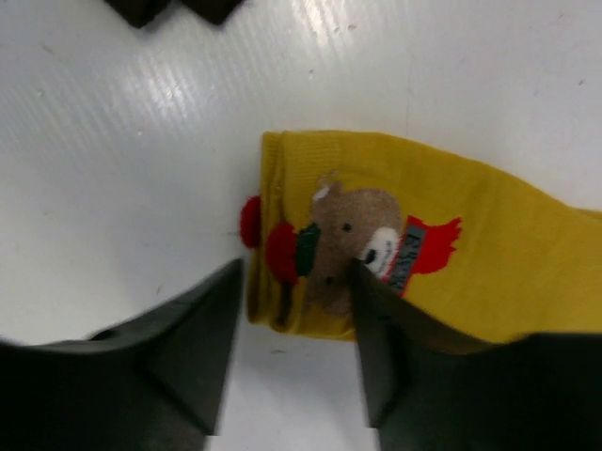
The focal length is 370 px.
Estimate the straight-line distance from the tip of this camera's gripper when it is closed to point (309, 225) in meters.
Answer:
0.025

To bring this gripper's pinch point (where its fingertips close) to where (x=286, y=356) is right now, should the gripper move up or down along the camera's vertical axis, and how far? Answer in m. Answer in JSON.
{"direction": "down", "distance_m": 0.042}

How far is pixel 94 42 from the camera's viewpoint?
12.3 cm

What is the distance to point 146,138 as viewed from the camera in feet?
0.440

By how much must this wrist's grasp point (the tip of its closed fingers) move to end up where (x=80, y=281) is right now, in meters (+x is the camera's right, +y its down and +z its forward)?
(-0.089, 0.005, 0.001)

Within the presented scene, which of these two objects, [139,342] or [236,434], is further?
[236,434]

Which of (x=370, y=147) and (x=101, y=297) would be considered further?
(x=101, y=297)

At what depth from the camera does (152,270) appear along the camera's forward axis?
15.1 centimetres

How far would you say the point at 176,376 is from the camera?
0.076 meters

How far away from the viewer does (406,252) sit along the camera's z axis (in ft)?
0.473

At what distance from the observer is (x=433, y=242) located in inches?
5.64

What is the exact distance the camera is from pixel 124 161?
0.136m

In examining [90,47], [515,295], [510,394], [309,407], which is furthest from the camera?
[309,407]

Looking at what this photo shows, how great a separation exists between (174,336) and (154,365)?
0.034 feet

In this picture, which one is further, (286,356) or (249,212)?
(286,356)

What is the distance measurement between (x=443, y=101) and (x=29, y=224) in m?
0.165

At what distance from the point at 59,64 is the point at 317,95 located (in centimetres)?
8.9

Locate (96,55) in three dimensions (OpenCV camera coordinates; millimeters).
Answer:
(-72, -57, 124)

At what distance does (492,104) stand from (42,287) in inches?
7.58

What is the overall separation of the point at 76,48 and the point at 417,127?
4.81 inches

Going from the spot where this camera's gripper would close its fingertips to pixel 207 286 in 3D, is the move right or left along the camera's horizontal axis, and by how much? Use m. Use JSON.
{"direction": "left", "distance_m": 0.025}

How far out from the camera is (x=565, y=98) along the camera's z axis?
0.138 metres

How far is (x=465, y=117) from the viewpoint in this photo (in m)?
0.139

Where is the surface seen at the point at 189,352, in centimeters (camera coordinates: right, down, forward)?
(-2.7, 2.9, 8.4)

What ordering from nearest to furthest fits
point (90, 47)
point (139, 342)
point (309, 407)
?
point (139, 342)
point (90, 47)
point (309, 407)

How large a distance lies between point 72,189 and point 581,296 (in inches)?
8.20

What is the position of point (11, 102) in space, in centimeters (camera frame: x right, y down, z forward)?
(-10.4, -4.2, 12.8)
